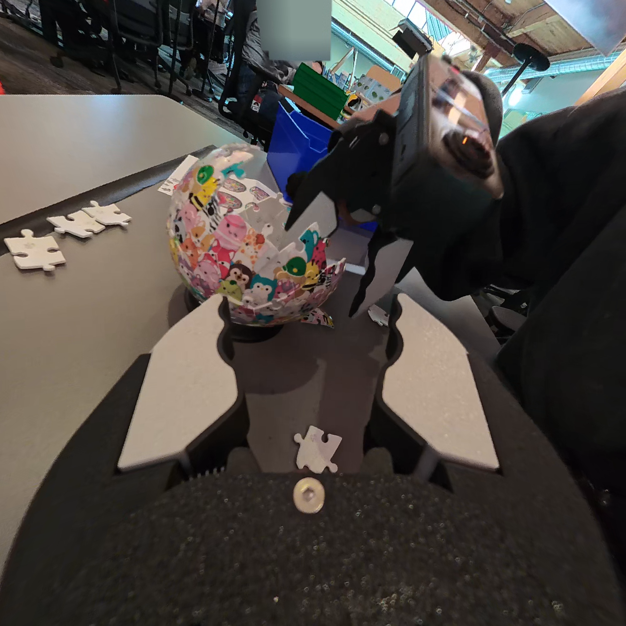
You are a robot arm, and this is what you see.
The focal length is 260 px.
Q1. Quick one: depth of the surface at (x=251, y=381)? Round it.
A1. The camera is 0.19 m from the surface at (x=251, y=381).

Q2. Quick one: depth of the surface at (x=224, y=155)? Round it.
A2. The camera is 0.15 m from the surface at (x=224, y=155).

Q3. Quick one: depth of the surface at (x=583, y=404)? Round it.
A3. The camera is 0.28 m from the surface at (x=583, y=404).

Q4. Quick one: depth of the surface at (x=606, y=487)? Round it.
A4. The camera is 0.27 m from the surface at (x=606, y=487).

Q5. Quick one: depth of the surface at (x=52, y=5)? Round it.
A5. The camera is 2.01 m from the surface at (x=52, y=5).

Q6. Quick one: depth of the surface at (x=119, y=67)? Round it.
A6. The camera is 2.37 m from the surface at (x=119, y=67).

